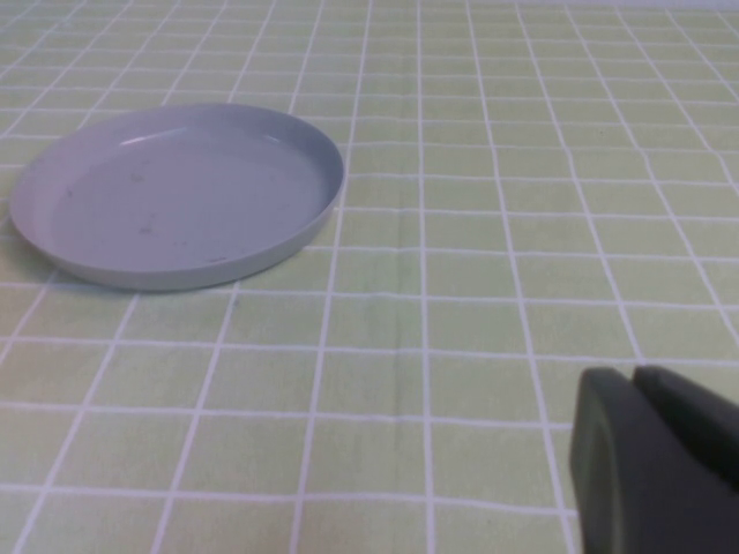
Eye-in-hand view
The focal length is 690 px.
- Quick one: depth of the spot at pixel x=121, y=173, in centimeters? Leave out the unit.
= 44
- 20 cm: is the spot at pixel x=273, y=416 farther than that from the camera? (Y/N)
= Y
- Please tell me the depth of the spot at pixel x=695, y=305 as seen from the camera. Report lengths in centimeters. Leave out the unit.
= 36
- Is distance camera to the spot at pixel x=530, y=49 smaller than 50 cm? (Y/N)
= N
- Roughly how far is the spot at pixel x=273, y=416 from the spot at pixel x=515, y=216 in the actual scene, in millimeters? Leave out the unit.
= 203
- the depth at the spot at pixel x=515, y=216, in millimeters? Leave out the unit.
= 416
